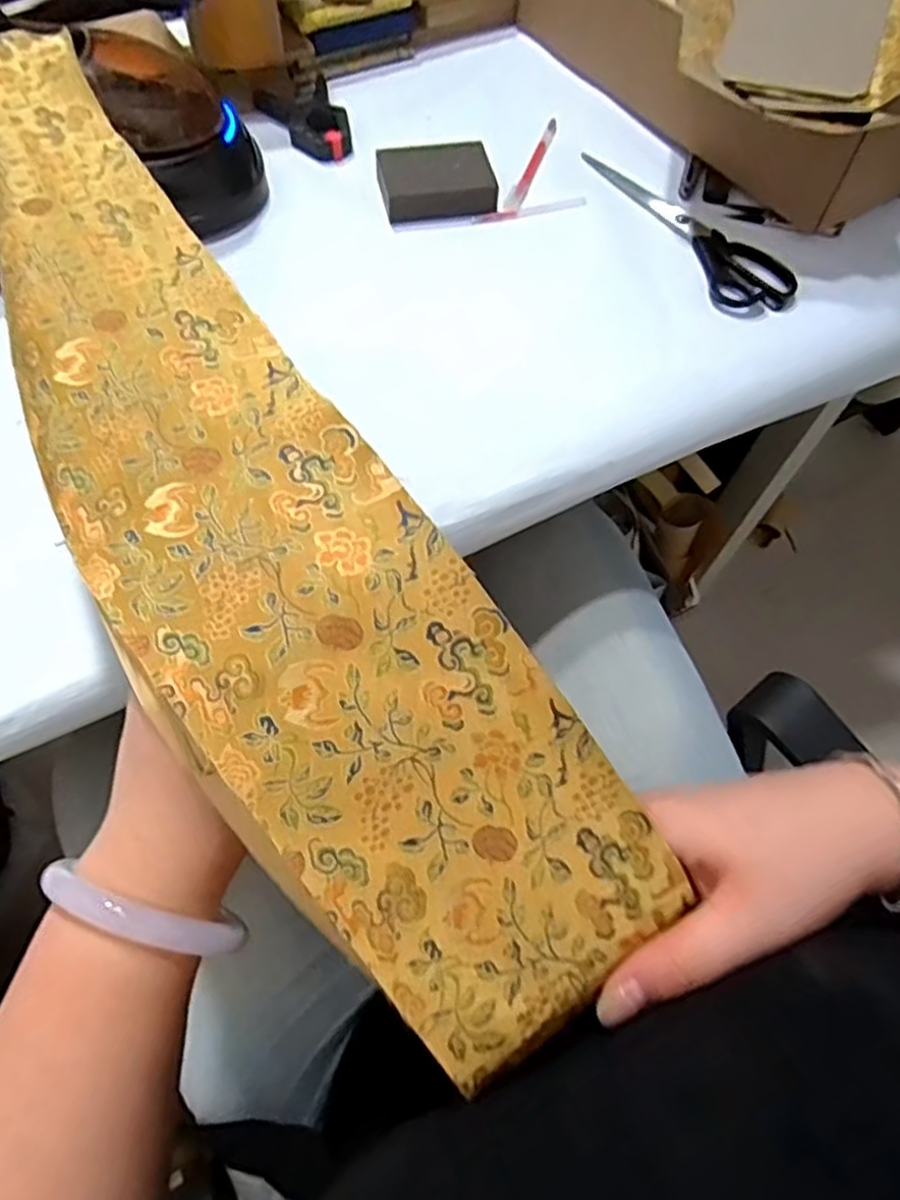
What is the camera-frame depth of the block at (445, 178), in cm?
63.3
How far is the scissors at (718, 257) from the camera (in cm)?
62.2
